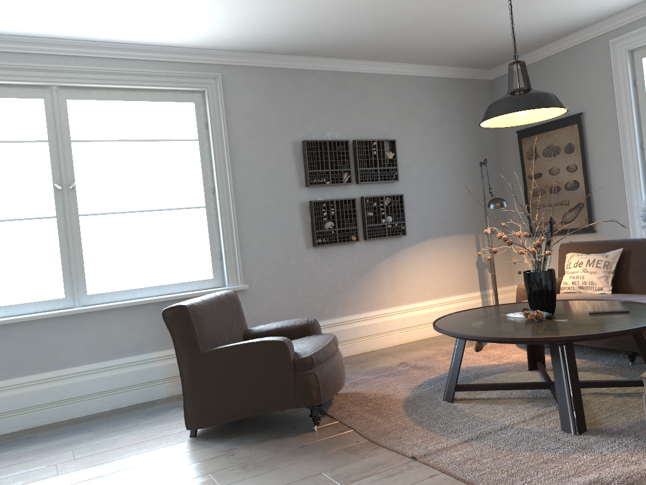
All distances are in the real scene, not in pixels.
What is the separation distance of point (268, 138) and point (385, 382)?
2.31 m

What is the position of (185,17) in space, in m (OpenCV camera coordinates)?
(-0.97, -1.56, 3.94)

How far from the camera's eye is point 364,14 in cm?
424

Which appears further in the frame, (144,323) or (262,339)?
(144,323)

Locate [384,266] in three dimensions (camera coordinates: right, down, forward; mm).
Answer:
(595, 270, 5414)

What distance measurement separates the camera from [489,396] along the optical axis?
3.44m

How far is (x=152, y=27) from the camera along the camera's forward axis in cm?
405

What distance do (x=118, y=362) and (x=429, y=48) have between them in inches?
151

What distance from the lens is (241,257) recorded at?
4729mm

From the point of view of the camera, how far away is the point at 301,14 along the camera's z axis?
13.5 ft

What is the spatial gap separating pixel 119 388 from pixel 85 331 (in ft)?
1.60

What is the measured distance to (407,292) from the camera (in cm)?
552

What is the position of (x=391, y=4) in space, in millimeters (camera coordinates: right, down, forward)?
(502, -1716, 4104)

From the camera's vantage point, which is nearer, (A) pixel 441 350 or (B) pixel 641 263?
(B) pixel 641 263

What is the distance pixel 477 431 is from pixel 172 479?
1549mm

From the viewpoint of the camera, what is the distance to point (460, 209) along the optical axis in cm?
591

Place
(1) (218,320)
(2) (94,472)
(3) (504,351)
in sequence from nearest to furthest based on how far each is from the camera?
1. (2) (94,472)
2. (1) (218,320)
3. (3) (504,351)

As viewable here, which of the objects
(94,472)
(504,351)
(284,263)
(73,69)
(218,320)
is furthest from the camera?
(284,263)

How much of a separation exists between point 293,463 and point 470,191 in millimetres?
4011

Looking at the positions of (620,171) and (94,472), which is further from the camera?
(620,171)

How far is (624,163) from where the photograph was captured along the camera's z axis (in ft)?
16.2

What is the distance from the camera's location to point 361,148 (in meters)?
5.27

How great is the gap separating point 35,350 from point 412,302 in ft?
10.9
